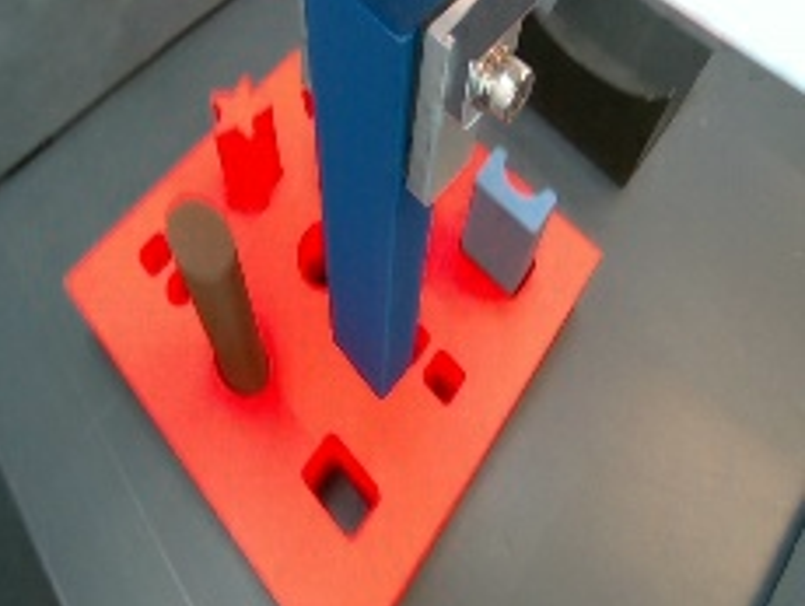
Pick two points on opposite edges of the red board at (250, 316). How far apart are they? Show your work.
True size ≈ 24.0 cm
Edges: (111, 232), (482, 458)
Size in the image = √((482 - 111)² + (458 - 232)²) = 434 px
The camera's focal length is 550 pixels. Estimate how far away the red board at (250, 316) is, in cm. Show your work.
Depth = focal length · true size / size in the image = 550 · 24.0 / 434 = 30.4 cm
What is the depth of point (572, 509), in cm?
31.7
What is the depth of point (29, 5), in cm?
41.7
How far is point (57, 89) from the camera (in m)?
0.43
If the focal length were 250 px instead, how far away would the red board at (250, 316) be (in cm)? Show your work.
Depth = focal length · true size / size in the image = 250 · 24.0 / 434 = 13.8 cm
